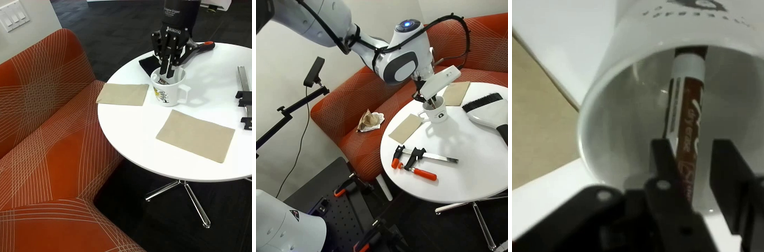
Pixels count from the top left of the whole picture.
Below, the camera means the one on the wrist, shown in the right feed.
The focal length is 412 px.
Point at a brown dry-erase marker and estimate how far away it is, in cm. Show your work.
Location: (689, 113)
Endpoints: (665, 120), (700, 123)
Size in the image = √((700 − 665)² + (123 − 120)²) = 35 px
True size ≈ 1.6 cm
Distance = focal length × true size ÷ size in the image = 412 × 1.6 ÷ 35 = 18.8 cm
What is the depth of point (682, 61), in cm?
20.1
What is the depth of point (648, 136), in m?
0.22
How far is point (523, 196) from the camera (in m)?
0.33
